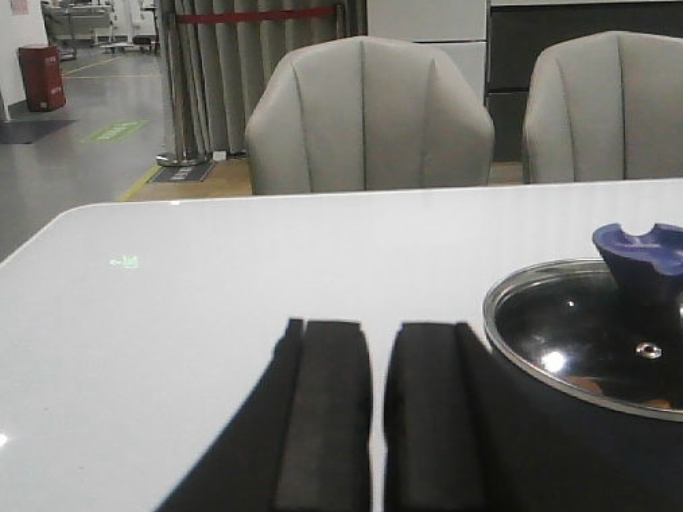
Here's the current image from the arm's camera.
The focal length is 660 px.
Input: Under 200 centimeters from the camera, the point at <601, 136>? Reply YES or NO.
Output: YES
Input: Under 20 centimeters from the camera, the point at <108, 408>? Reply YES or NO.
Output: NO
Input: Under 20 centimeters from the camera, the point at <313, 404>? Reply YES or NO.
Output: YES
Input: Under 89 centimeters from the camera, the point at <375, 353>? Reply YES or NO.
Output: YES
